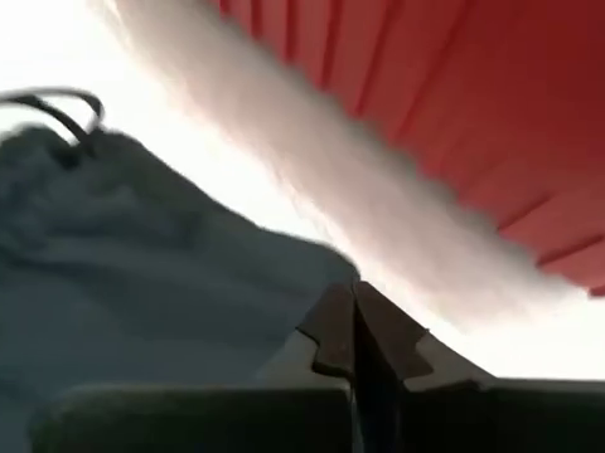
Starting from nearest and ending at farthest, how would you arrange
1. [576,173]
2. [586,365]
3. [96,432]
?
[96,432], [576,173], [586,365]

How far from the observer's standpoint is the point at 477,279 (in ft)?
0.883

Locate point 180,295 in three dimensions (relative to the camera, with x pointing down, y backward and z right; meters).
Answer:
(0.037, -0.220, -0.065)

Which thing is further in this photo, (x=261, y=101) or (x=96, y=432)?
(x=261, y=101)

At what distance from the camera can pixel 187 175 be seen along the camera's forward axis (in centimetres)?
28.1

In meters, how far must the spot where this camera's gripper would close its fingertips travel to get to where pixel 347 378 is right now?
0.050

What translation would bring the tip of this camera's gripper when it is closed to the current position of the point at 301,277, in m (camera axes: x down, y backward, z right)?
(0.009, -0.113, -0.012)

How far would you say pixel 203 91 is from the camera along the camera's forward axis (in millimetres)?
310

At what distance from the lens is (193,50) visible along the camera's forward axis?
12.76 inches

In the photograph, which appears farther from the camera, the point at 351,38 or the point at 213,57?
the point at 213,57

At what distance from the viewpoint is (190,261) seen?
0.747ft

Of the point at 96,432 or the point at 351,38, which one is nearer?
the point at 96,432

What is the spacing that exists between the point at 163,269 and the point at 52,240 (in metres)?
0.068

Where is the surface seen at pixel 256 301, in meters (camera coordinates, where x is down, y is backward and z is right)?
(0.040, -0.218, -0.025)

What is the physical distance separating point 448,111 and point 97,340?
220mm

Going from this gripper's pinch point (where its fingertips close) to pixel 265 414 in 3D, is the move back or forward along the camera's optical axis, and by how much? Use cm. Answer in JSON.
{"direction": "back", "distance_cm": 7.5}

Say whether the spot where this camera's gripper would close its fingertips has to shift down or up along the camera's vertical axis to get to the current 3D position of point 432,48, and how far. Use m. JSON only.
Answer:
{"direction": "up", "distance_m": 0.103}

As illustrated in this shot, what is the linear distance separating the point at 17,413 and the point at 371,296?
0.657 feet

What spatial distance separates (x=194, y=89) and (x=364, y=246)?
0.174 meters

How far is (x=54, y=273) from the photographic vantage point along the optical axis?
0.743ft

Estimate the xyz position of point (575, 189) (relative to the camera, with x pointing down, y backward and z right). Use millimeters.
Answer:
(-18, -191, 130)

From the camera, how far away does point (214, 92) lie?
1.018ft

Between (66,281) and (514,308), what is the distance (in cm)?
27.3

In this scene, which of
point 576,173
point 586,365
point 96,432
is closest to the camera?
point 96,432

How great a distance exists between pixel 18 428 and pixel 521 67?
0.918ft

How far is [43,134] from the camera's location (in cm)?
25.8

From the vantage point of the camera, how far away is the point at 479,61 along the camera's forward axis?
7.02 inches
